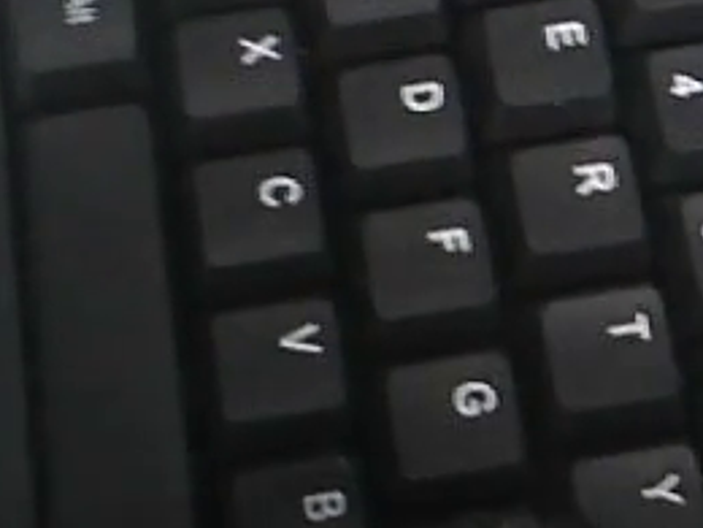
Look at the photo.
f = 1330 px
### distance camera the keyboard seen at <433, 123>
16.3 centimeters

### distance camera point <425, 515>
14.9 centimeters

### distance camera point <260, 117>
16.6 centimeters

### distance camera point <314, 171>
16.3 centimeters

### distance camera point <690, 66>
16.1 centimeters

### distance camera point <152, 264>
16.2 centimeters

